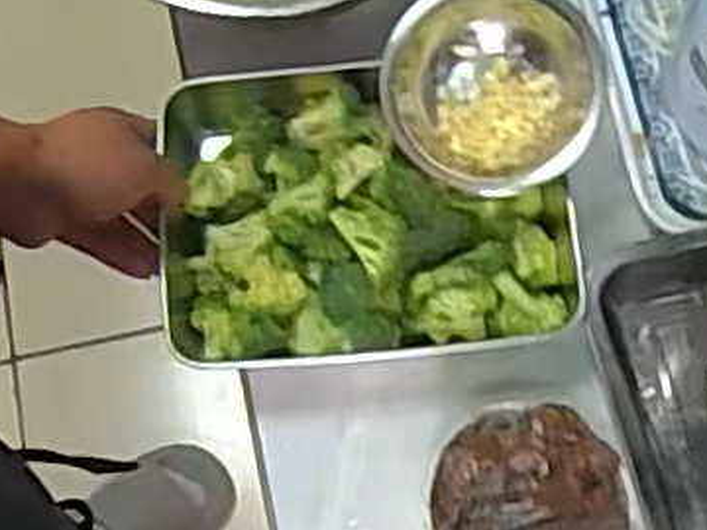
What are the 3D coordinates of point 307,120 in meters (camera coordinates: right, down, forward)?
(-0.030, -0.094, 0.743)

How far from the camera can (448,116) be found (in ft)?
2.413

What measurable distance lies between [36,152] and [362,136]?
0.662 feet

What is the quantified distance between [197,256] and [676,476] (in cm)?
32.4

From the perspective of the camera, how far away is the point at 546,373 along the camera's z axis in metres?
0.720

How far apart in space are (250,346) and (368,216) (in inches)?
4.16

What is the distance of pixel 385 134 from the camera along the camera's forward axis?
720 millimetres

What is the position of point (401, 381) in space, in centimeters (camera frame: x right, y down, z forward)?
(3.0, 7.3, 73.0)

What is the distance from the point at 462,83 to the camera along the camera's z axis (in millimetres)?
742

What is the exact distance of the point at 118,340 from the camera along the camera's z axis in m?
1.478

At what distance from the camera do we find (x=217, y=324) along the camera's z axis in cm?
71.4

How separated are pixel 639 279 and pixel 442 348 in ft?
0.454

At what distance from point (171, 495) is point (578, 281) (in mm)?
830

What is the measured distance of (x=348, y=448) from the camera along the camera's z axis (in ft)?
2.363

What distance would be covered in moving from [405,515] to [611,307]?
18.3 cm

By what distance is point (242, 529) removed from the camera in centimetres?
142.0

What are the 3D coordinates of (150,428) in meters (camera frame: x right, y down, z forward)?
(-0.250, 0.200, 1.423)

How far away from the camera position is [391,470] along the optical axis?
71.6cm
